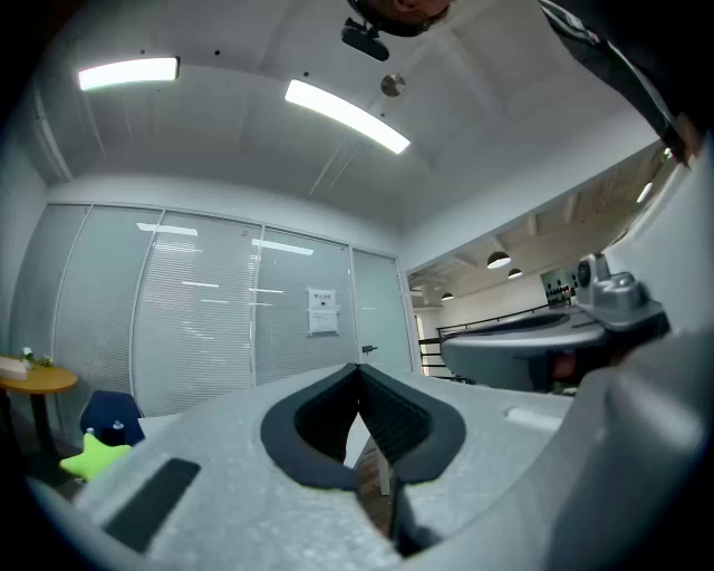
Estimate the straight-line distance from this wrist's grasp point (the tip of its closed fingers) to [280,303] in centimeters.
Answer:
159.7

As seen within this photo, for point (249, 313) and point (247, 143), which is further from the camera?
point (247, 143)

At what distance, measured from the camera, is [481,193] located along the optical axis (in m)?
1.763

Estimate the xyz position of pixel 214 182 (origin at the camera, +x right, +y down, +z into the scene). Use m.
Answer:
(-1.573, -1.121, 1.375)

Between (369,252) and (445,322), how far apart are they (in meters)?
5.368

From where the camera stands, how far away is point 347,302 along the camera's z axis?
195.0cm

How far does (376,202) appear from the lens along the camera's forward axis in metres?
2.868

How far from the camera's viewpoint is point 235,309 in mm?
1277

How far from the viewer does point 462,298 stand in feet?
19.511

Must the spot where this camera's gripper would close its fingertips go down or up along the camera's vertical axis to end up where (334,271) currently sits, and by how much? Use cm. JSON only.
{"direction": "up", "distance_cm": 18.6}

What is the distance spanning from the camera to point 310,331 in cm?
161.2

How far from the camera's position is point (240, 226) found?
1.474 metres

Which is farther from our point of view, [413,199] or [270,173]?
[413,199]

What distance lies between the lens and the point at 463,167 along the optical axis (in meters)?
1.940

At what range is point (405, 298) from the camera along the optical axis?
2574 mm

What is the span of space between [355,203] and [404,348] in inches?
92.48

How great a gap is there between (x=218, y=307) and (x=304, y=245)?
107.5 cm

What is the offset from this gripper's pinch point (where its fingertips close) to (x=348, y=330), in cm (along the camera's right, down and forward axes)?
(-9.2, 48.9, 174.6)

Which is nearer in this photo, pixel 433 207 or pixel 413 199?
pixel 433 207

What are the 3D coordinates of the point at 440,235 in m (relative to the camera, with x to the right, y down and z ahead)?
(1.248, -0.699, 2.301)

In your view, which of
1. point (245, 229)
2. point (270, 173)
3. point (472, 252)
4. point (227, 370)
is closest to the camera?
point (227, 370)

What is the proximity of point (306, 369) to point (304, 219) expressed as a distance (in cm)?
168.0

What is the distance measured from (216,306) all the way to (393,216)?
118.70 inches

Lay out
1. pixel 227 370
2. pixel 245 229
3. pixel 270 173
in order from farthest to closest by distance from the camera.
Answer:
pixel 270 173 > pixel 245 229 > pixel 227 370

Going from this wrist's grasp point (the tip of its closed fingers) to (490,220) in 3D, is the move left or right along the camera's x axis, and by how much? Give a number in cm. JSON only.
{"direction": "right", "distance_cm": 165.0}

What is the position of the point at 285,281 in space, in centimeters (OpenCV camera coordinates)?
(-71.1, -1.2, 160.9)

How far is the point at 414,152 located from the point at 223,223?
2723mm
